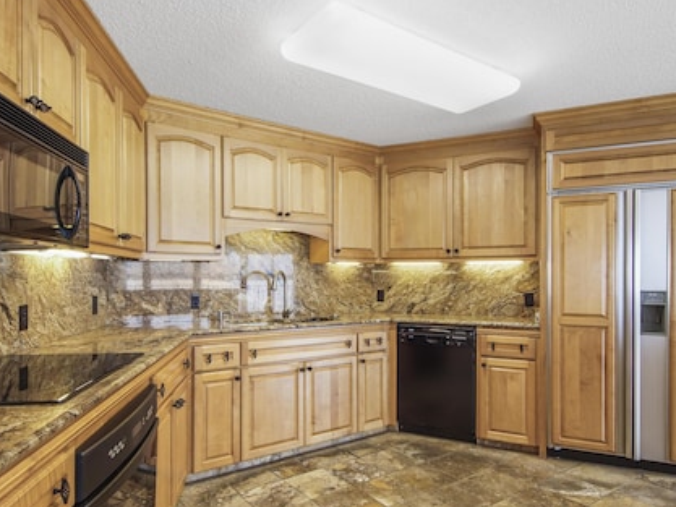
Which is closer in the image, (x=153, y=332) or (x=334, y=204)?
(x=153, y=332)

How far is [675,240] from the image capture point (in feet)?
9.91

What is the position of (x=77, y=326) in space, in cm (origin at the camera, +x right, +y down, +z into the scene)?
(-141, 39, 257)

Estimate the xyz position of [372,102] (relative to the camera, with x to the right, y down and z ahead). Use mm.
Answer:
(200, -913, 2981)

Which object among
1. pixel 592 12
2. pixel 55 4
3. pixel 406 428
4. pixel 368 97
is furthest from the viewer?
pixel 406 428

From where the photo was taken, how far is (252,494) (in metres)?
2.66

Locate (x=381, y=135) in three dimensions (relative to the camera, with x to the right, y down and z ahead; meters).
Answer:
(0.32, -0.89, 3.69)

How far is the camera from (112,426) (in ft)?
4.71

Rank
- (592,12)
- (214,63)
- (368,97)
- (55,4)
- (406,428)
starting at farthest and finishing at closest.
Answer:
1. (406,428)
2. (368,97)
3. (214,63)
4. (592,12)
5. (55,4)

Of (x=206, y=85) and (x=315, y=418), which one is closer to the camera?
(x=206, y=85)

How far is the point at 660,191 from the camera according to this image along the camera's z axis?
10.0 ft

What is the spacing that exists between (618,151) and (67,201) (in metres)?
3.09

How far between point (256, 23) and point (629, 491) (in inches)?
123

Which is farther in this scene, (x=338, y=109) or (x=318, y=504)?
(x=338, y=109)

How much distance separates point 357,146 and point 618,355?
90.2 inches

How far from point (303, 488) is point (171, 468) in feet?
2.68

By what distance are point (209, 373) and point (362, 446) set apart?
1.27m

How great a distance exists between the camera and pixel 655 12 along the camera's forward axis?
2.02m

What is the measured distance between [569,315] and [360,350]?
1.40 m

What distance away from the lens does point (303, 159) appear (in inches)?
142

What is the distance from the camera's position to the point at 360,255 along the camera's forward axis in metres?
3.93

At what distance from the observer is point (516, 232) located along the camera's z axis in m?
3.62

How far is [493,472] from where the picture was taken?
10.0 feet
